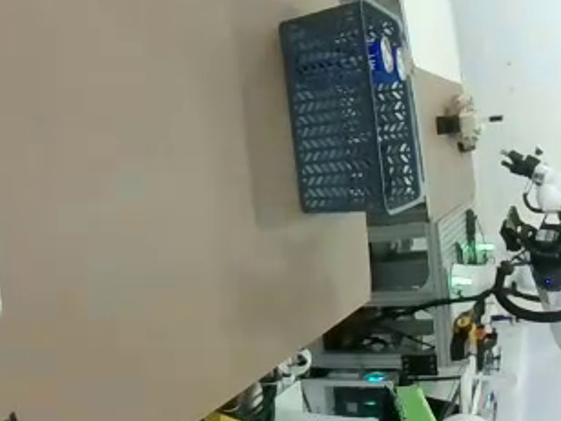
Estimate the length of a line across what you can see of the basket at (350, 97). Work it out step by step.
True size ~ 28.3 cm
Opposite edges: (339, 7), (364, 211)
Size in pixels = sqrt((364 - 339)**2 + (211 - 7)**2) = 206 px
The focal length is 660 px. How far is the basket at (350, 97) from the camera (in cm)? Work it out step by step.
Depth = focal length * true size / size in pixels = 660 * 28.3 / 206 = 90.7 cm
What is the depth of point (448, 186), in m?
2.691
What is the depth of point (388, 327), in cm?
289.9
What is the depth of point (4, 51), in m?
0.473
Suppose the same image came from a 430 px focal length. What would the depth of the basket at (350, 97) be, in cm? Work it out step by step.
Depth = focal length * true size / size in pixels = 430 * 28.3 / 206 = 59.1 cm
